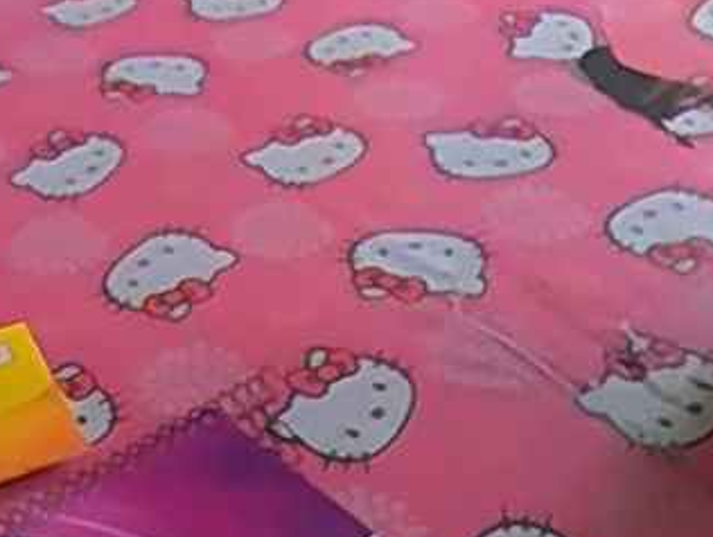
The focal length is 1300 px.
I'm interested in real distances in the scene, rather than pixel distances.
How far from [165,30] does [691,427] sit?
0.58m

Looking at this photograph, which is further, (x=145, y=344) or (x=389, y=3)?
(x=389, y=3)

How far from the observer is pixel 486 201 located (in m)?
0.86

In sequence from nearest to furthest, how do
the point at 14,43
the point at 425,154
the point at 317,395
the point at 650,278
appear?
the point at 317,395, the point at 650,278, the point at 425,154, the point at 14,43

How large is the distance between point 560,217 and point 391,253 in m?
0.11

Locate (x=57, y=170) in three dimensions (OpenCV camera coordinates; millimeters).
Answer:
(-208, -68, 895)

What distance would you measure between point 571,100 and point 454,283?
22.8 centimetres

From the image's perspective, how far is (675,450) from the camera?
0.67 metres

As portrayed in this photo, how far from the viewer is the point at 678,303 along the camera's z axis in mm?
761

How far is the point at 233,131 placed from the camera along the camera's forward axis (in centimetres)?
92.7

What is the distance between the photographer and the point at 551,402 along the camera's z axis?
69.6cm

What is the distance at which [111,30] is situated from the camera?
106.7 cm

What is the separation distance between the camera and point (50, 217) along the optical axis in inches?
33.58

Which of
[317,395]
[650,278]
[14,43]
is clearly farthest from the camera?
[14,43]

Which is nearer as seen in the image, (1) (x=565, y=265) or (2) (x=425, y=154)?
(1) (x=565, y=265)

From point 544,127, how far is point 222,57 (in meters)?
0.27

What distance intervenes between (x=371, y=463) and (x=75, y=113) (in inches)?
16.42

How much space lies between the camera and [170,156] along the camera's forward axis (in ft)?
2.99

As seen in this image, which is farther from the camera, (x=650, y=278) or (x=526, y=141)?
(x=526, y=141)

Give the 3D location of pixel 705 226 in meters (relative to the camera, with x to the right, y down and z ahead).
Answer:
(0.214, -0.025, 0.822)

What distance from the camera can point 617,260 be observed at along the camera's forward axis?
0.80m

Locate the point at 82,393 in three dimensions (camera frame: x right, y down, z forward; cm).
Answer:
(-15.2, 6.9, 70.9)

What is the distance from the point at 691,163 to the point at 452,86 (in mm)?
188
